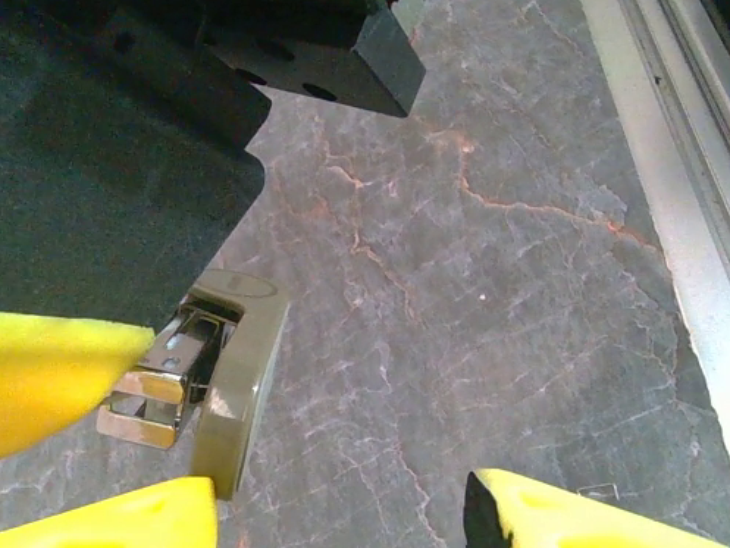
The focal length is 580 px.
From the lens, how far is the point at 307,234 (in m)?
0.341

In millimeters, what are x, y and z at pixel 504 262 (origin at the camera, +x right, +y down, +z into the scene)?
(64, -5, 272)

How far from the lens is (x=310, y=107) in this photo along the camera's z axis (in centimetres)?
41.2

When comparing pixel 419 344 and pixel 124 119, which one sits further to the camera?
pixel 419 344

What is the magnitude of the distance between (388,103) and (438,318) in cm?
18.6

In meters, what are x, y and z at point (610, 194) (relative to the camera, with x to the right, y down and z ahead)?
(0.111, -0.036, 0.268)

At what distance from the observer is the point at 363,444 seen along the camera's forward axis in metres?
0.251

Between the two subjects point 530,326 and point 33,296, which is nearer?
point 33,296

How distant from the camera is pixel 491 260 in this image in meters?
0.275

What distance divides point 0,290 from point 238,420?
0.045 metres

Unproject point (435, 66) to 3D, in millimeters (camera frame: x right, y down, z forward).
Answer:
(45, -132, 375)

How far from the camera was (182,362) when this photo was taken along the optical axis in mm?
116

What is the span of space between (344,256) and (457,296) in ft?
0.242

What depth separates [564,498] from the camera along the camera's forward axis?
80 mm

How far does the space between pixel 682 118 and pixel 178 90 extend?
0.866ft

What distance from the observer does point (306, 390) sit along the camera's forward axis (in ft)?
0.918

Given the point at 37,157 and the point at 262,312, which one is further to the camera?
the point at 262,312

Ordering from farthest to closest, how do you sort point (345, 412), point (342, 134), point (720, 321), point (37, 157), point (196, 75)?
point (342, 134)
point (345, 412)
point (720, 321)
point (196, 75)
point (37, 157)

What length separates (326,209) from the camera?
34.6cm

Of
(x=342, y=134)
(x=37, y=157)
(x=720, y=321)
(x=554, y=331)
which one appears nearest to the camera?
(x=37, y=157)

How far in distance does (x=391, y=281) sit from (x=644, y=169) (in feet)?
0.414

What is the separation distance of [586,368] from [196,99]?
0.192 metres

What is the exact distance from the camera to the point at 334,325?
0.295m
